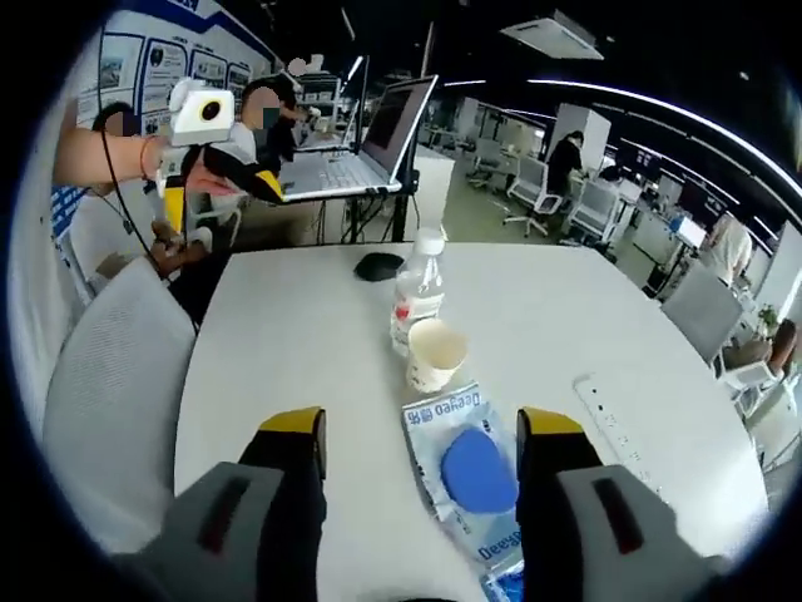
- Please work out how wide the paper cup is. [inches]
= 2.4
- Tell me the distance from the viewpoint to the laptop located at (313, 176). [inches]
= 20.7
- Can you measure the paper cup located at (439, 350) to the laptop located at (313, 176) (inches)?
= 19.0
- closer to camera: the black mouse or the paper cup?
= paper cup
